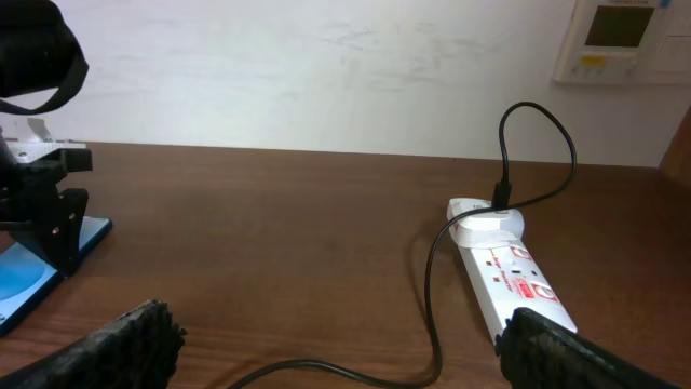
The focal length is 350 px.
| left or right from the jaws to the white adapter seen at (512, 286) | right |
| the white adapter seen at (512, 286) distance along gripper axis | 7 inches |
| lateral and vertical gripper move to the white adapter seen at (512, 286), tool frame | right: 6 inches and down: 5 inches |
